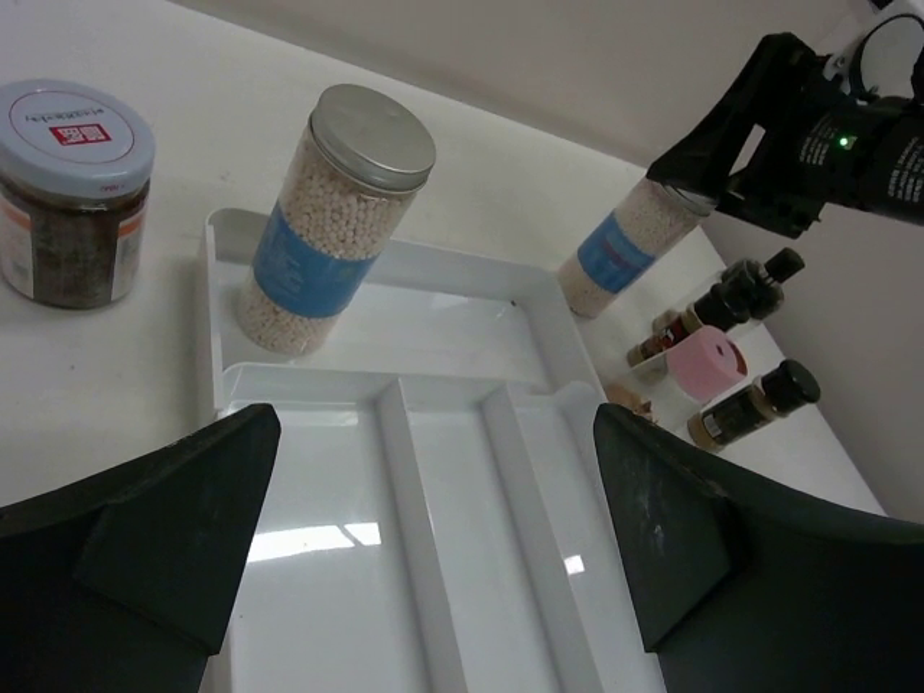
In the direction the gripper is pointing, how far off is the low bottle at <787, 389>, in inches?
Answer:
about 7.1 inches
how much further forward from the jaw tips to the tall jar at <364, 159>
Measure in inches.
Answer:
about 5.1 inches
Would a 10 inches advance of the TCP along its approach vector fall short of the white lid at <72, 140>? (Y/N)
Answer:
N
Camera view: the tall jar at <364, 159> left or right of the gripper?
Answer:
left
Give the horizontal offset in the image from the fingertips to the white lid at <72, 140>. Measure in inches.
Answer:
left 6.1 inches
